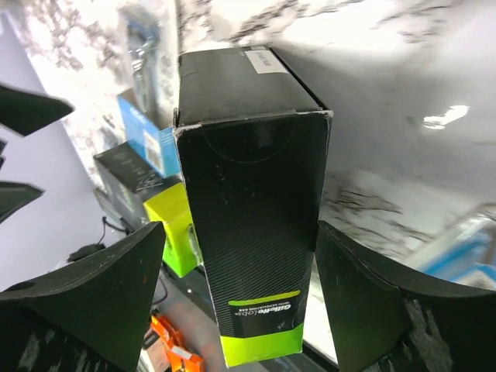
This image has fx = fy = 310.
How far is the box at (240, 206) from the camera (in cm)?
12.6
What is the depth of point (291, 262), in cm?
14.5
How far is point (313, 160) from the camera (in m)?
0.112
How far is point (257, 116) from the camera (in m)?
0.101
